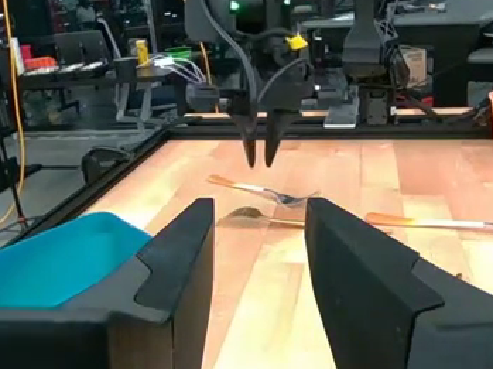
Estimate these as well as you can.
you need to point at the blue bin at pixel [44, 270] - up or down in your camera picture?
1: up
2: down
Answer: 2
Camera distance of the blue bin?
1: 154 centimeters
2: 22 centimeters
3: 42 centimeters
4: 81 centimeters
Answer: 3
If the gripper were to line up with the blue bin, would it shift left or right?
1: left
2: right
Answer: 1
